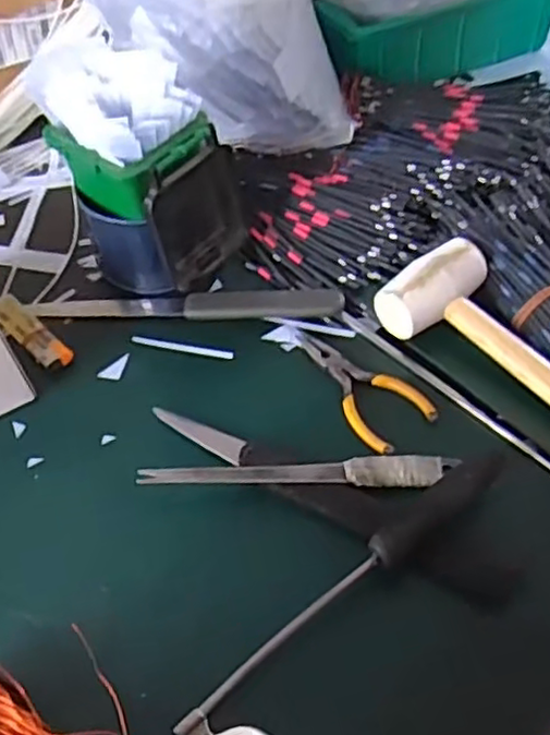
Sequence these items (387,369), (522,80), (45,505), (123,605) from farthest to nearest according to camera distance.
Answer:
(522,80), (387,369), (45,505), (123,605)

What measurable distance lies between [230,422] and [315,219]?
0.190 meters

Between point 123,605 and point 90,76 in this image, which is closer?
point 123,605

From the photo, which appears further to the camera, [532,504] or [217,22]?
[217,22]

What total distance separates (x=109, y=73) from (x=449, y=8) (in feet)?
1.195

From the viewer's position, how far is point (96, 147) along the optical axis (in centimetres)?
49.9

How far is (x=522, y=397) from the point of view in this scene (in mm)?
494

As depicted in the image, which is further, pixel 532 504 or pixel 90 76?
pixel 90 76

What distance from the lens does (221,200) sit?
1.845 feet

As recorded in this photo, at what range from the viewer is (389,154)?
637mm

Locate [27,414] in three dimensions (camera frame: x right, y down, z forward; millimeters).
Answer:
(-180, 37, 523)

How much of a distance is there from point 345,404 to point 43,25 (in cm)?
50.6

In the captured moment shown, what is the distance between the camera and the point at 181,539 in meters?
0.447

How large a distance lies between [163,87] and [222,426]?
0.742ft

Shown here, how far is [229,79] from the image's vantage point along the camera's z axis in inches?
23.35

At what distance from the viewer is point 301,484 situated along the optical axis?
45.8 cm

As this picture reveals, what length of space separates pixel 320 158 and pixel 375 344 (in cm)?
18.5

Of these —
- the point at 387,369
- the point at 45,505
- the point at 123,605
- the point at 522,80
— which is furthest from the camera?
the point at 522,80

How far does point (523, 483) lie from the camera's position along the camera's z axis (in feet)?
1.471

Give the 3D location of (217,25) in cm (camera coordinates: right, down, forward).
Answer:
(-4.1, -24.1, 55.8)

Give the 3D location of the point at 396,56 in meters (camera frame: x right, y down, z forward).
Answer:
(0.116, -0.287, 0.718)

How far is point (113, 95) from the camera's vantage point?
506 mm

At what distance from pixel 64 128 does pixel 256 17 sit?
7.08 inches
